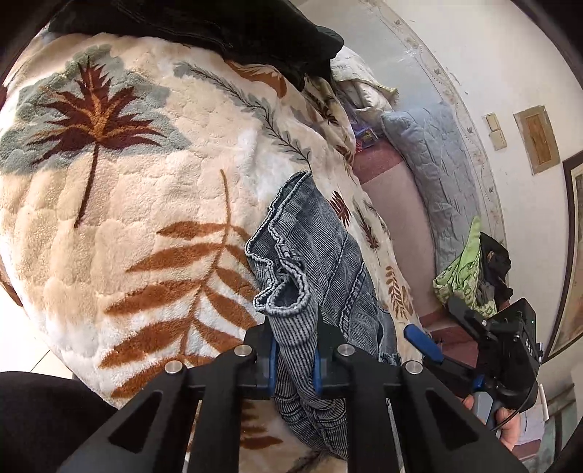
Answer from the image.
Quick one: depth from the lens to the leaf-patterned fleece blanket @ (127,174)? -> ~9.0 centimetres.
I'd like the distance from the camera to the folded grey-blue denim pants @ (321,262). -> ~16.6 centimetres.
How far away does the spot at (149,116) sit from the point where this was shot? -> ~10.5 centimetres.
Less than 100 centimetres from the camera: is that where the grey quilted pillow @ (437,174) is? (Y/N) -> Y.
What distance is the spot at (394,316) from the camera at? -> ~45.4 centimetres.
